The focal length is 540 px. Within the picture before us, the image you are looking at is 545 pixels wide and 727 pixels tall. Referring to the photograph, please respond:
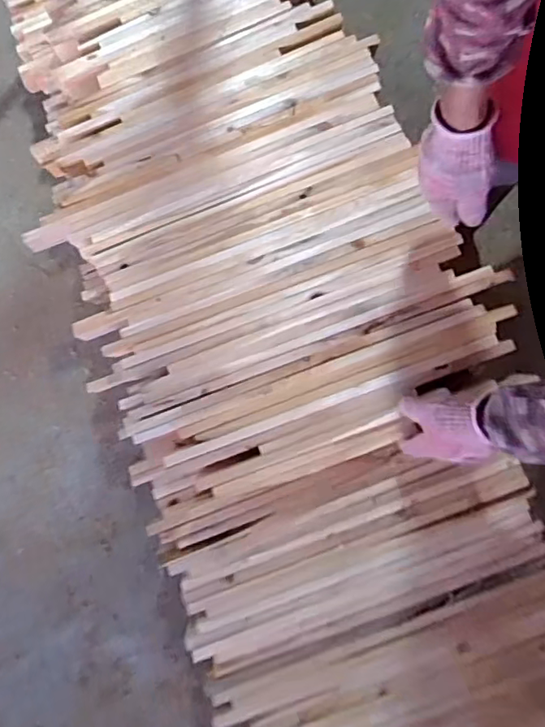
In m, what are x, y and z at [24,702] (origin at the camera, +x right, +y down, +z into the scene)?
(-0.471, 0.615, 1.068)

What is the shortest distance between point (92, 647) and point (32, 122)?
1.066m

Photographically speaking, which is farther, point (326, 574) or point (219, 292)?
point (326, 574)

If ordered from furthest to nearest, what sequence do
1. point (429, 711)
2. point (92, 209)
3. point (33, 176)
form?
point (33, 176)
point (429, 711)
point (92, 209)

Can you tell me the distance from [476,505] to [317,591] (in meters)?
0.251

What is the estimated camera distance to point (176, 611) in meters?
1.089

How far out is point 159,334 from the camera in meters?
0.782

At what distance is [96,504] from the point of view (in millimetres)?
1086

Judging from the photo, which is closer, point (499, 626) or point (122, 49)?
point (122, 49)

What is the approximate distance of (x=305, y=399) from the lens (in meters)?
0.793

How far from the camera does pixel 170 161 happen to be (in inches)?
30.73

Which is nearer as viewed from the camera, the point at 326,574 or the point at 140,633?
the point at 326,574

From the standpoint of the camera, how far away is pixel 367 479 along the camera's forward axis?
86.2cm

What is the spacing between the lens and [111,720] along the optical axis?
1.098 m

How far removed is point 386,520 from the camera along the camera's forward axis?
2.838 feet

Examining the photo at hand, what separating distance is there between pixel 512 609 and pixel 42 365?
0.858 meters

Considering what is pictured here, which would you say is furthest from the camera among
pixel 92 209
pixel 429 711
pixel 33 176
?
pixel 33 176

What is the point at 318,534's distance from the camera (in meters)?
0.864

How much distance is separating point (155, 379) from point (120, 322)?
9.8cm

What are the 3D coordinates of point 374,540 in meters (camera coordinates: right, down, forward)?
(0.127, 0.232, 0.859)

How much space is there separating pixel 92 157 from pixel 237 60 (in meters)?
0.275

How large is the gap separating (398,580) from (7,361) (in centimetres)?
78.8

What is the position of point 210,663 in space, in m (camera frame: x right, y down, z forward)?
(-0.099, 0.404, 0.844)
